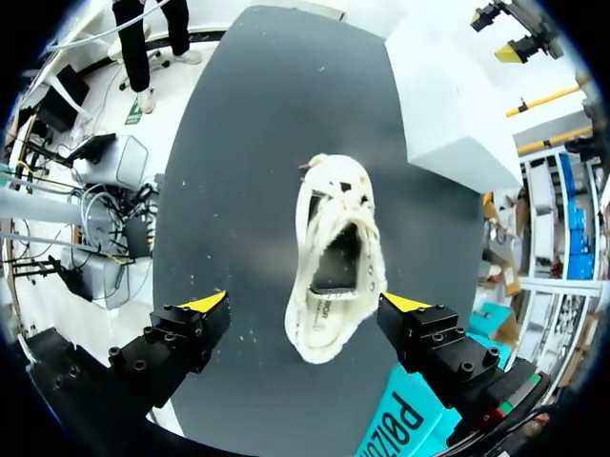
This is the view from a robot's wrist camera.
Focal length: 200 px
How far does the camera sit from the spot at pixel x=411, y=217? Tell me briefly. Estimated at 12.2 in.
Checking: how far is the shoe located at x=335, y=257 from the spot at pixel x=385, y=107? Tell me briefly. 11.8 in
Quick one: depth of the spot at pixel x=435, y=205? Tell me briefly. Close to 12.8 in.
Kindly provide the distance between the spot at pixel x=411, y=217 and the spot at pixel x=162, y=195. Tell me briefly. Around 15.2 in, point to point.
